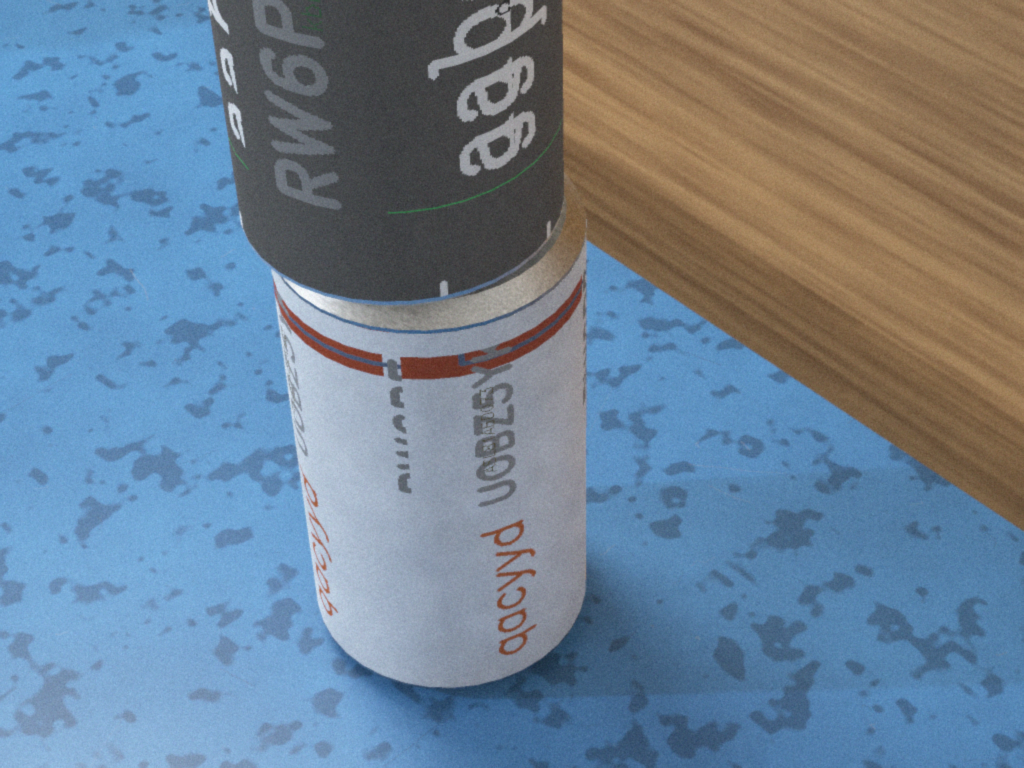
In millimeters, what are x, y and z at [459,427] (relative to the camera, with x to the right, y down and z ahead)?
(-11, 9, 414)

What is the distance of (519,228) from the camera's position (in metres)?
0.388

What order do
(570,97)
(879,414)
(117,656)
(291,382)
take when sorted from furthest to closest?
1. (570,97)
2. (879,414)
3. (117,656)
4. (291,382)

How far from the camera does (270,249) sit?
0.392 metres

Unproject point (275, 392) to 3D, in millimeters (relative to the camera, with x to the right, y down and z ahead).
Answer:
(-65, 2, 553)

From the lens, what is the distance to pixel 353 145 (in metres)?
0.362

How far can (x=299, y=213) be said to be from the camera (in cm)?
37.8

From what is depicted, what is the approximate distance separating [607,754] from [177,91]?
29.4cm

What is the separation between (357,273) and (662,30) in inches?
10.12

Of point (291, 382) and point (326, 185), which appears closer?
point (326, 185)

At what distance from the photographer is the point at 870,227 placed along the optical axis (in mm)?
585

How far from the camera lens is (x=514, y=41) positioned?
14.11 inches

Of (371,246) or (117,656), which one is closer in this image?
(371,246)

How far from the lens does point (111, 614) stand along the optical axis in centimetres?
49.8

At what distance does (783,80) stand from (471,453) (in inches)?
8.29

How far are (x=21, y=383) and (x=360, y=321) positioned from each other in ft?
0.636

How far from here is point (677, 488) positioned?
20.61 inches

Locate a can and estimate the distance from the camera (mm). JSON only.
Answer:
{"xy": [447, 467], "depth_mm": 421}
